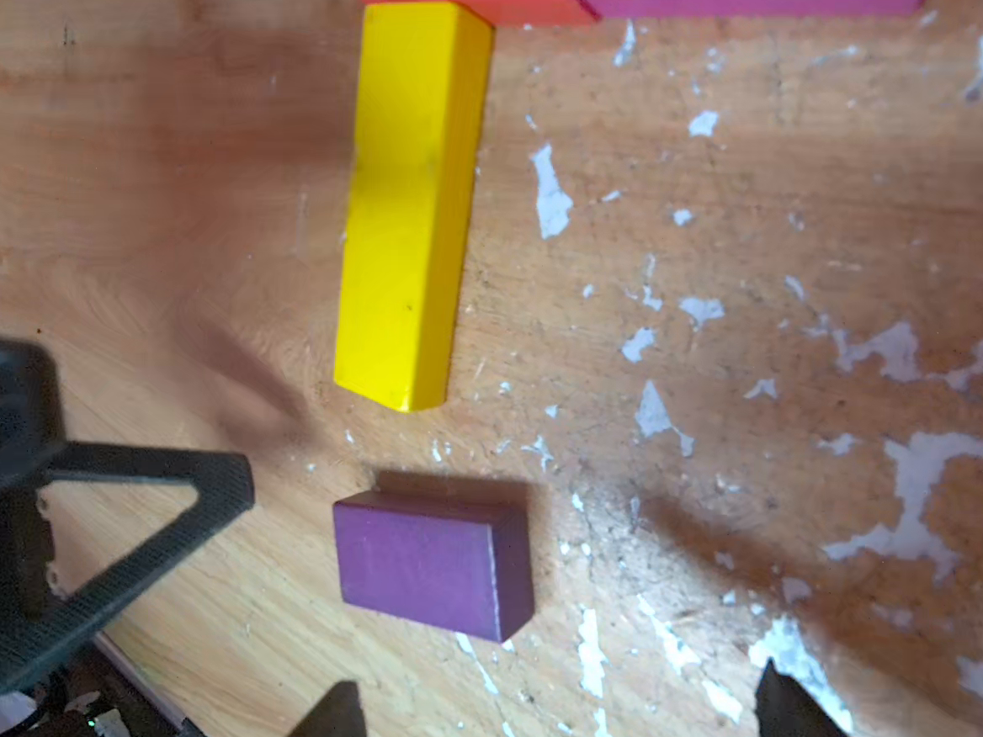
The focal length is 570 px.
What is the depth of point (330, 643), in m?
0.197
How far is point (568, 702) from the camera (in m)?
0.147
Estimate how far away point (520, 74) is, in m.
0.137
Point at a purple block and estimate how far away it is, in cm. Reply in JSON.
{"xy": [430, 559], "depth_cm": 14.7}
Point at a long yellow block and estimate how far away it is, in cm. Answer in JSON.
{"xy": [424, 47], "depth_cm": 13.3}
